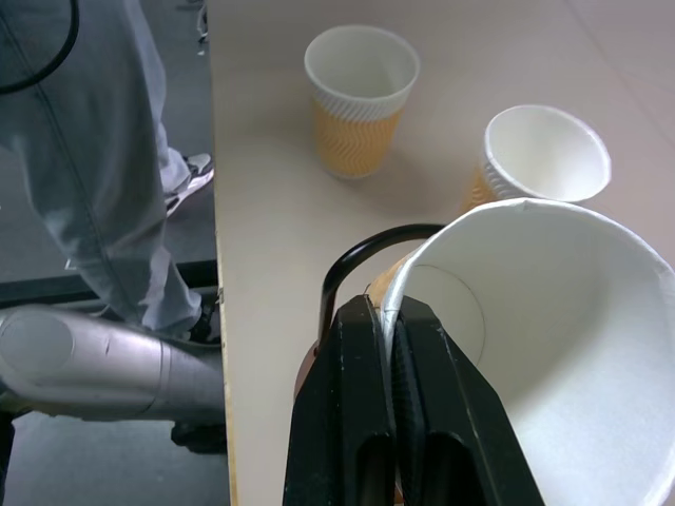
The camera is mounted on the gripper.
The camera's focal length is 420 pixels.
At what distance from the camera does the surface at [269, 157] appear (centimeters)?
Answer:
about 31.8 cm
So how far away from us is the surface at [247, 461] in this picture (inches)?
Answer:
about 8.8 in
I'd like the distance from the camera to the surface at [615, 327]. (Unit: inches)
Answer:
about 4.1 in
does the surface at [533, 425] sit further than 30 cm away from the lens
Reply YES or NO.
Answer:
NO
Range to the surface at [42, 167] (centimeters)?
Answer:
about 51.9 cm
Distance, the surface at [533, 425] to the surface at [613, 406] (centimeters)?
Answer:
about 2.6 cm
